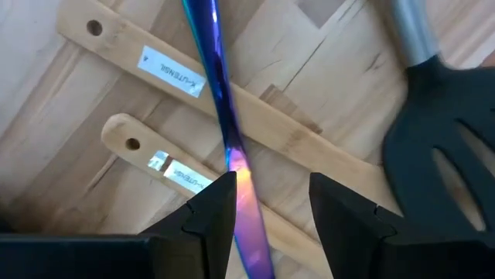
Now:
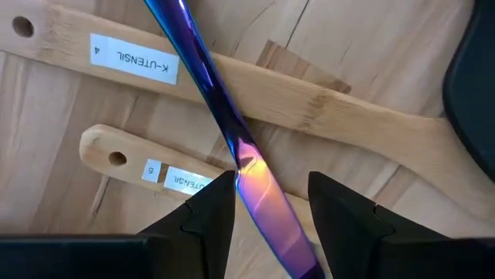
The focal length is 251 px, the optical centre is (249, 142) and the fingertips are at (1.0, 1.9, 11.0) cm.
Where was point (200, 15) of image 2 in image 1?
[229, 54]
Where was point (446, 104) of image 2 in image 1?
[383, 157]
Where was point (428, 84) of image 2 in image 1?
[373, 140]
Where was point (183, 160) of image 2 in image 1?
[185, 157]
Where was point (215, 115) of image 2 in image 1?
[221, 128]
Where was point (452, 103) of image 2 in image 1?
[386, 156]
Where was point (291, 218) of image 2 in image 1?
[259, 226]
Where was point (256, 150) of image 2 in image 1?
[245, 161]
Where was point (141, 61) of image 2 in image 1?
[176, 75]
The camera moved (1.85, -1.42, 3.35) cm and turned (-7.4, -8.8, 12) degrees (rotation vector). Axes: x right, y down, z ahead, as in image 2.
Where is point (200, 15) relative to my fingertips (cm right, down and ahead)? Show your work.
Same point in image 1: (229, 54)
Lens distortion: small
Corrected for the turn = (229, 54) rotated by (7.4, 8.8, -12) degrees = (245, 19)
Shift in x = 245 - 200 = 45 px
Pixels from centre = 245 - 249 = -4 px
Depth = (focal length × move right - pixels from centre × move ahead) / shift = (251 × 1.85 - (-4) × 3.35) / 45 = (464.35 - (-13.4)) / 45 = 477.75 / 45 = 10.6 cm
Right of the camera = (x - centre x) × depth / focal length = (200 - 249) × 10.6 / 251 = -2.1 cm
Down from the camera = (y - centre y) × depth / focal length = (15 - 142) × 10.6 / 251 = -5.4 cm
From the fingertips = (right, down, depth) - fingertips = (-2.1, -5.4, 10.6) - (1.0, 1.9, 11.0) = (-3.1, -7.3, -0.4) cm
Is that point where the fingertips would close? no
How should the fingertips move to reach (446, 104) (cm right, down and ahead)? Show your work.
Same point in image 1: (383, 157)
Lens distortion: small, but the point shifts too little to triangulate reliably
Estimated depth ≈ 11.9 cm
Right of the camera ≈ 9.5 cm
Down from the camera ≈ -1.8 cm
From the fingertips = (right, down, depth) - fingertips = (9.5, -1.8, 11.9) - (1.0, 1.9, 11.0) = (8.5, -3.7, 0.9) cm
Is that point where the fingertips would close? no
